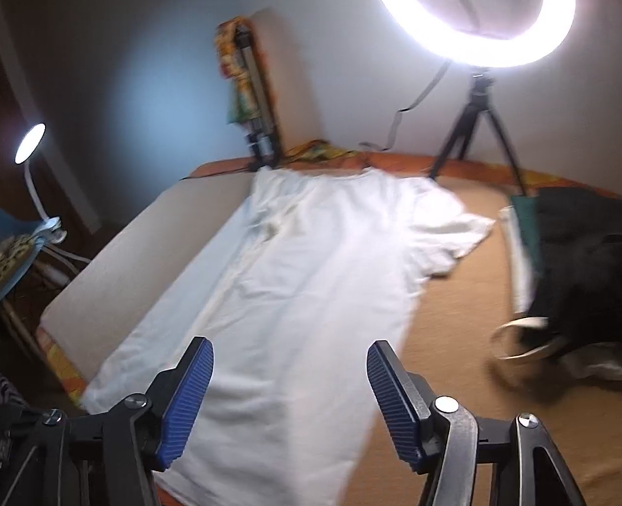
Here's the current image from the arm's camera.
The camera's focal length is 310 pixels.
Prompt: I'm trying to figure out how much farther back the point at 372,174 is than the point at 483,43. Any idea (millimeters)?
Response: 231 mm

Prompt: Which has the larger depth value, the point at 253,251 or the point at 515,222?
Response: The point at 253,251

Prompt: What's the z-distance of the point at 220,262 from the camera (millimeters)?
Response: 418 mm

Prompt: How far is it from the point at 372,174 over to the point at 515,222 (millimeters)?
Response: 259 mm

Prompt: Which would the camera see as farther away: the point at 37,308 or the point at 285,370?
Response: The point at 37,308

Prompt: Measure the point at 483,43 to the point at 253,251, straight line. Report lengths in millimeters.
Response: 427 mm

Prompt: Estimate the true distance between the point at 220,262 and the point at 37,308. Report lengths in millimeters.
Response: 1046 mm

